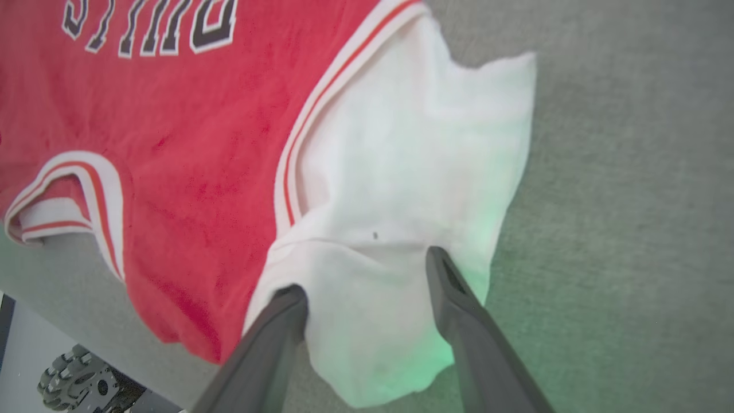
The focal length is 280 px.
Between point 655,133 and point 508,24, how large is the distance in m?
0.075

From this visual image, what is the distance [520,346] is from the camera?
0.399 ft

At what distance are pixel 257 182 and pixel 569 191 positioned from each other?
146mm

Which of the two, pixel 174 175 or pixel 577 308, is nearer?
pixel 577 308

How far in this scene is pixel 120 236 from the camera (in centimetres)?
16.9

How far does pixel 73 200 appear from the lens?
0.181 meters

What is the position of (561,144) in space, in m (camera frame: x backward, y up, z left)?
(-0.118, 0.026, -0.083)

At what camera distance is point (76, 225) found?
7.17 inches

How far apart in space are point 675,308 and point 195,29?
267 millimetres

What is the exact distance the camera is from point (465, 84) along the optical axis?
0.395 ft

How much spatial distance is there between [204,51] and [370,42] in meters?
0.100

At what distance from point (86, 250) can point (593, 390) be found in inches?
12.04

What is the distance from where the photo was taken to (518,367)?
6.2cm

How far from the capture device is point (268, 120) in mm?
148

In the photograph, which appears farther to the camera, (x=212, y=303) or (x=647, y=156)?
(x=212, y=303)

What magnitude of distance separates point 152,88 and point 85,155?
64 mm

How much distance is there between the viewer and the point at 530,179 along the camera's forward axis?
4.78 inches

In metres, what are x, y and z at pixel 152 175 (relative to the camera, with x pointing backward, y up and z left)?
(-0.161, 0.018, 0.123)

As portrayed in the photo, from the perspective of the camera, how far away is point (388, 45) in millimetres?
122

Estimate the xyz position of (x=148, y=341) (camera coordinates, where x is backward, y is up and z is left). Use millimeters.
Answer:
(-180, -88, 141)

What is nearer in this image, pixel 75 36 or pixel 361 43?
pixel 361 43
